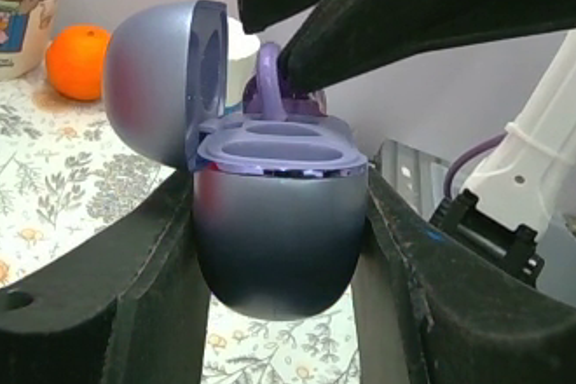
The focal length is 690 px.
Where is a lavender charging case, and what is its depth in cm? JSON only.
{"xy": [280, 173], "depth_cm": 9.8}
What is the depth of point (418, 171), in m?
0.81
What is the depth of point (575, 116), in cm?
45.5
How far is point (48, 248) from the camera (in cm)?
52.3
